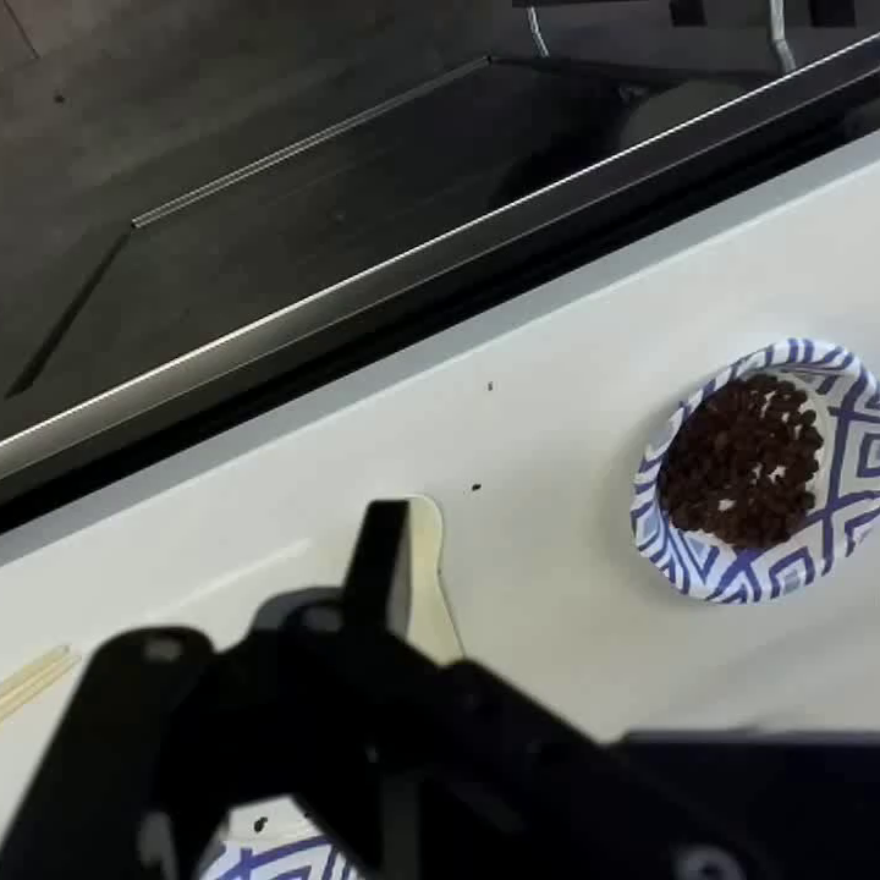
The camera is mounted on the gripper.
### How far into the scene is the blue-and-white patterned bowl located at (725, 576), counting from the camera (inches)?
Its depth is about 19.2 in.

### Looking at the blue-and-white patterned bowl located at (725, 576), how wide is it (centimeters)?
I'd say 14.3 cm.

